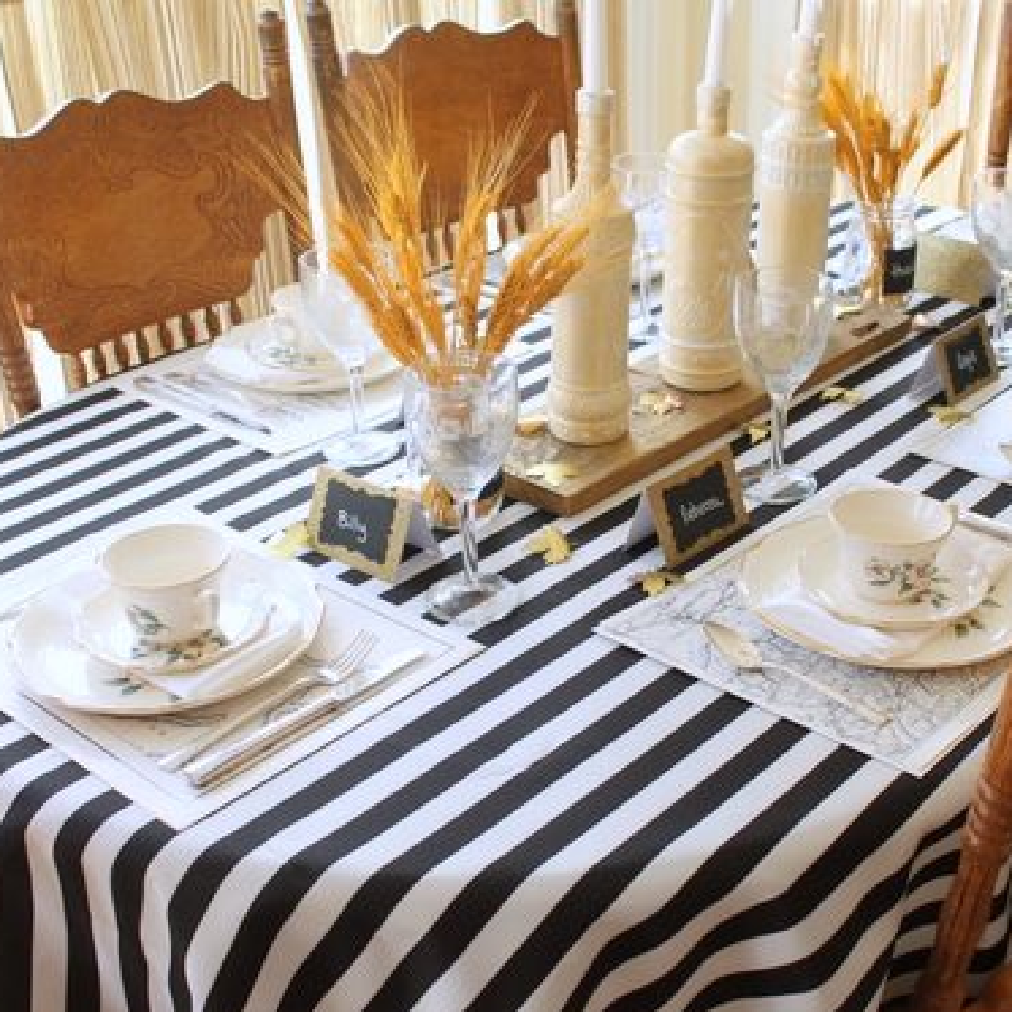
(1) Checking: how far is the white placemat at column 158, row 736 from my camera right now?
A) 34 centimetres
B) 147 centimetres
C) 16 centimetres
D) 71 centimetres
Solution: B
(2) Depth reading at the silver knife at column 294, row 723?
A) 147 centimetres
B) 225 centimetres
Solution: A
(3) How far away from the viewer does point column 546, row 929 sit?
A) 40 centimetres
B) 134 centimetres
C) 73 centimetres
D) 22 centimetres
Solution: B
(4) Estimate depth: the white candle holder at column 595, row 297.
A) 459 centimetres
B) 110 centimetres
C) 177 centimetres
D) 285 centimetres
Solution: C
